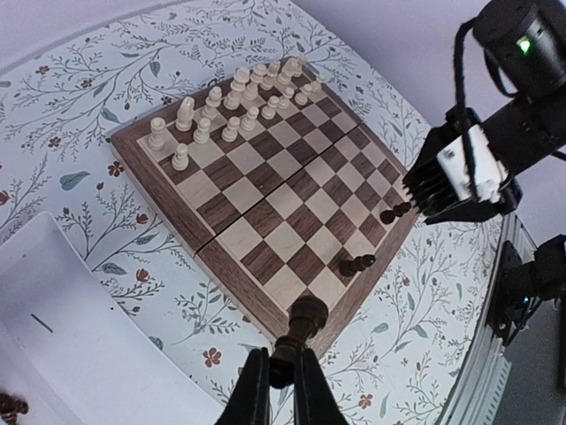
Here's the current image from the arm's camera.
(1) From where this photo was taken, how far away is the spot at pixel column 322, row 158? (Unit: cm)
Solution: 33.8 centimeters.
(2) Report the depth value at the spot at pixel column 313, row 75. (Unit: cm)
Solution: 40.3 centimeters from the camera.
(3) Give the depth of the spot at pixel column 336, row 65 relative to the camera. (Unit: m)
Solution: Maybe 0.480 meters.
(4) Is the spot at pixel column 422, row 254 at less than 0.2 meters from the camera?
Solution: No
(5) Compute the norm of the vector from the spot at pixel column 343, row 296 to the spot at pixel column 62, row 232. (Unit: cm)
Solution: It comes to 27.1 centimeters.
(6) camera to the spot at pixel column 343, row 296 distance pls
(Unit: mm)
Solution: Somewhere near 279 millimeters.
